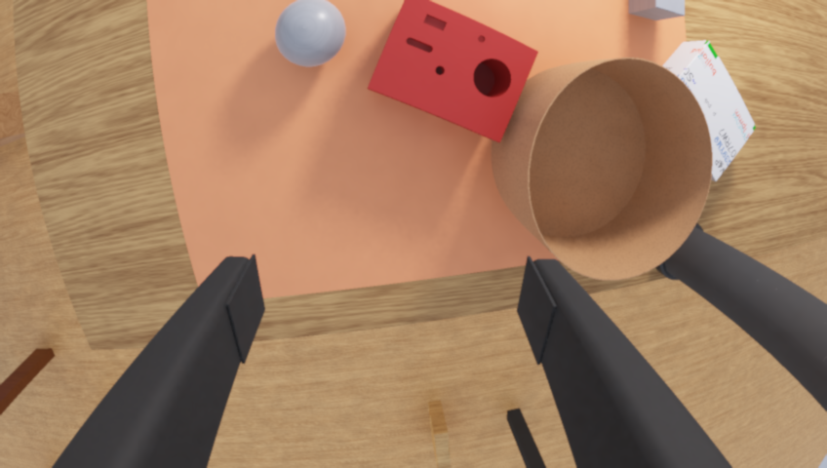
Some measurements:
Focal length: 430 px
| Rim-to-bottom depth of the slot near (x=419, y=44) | 0.007 metres |
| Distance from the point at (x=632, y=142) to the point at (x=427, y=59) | 0.287 metres |
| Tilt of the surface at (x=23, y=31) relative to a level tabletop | 0° |
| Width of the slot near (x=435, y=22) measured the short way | 0.009 metres |
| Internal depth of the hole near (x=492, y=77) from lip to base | 0.058 metres |
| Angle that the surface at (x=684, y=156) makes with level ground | 89° |
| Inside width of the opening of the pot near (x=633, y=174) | 0.214 metres |
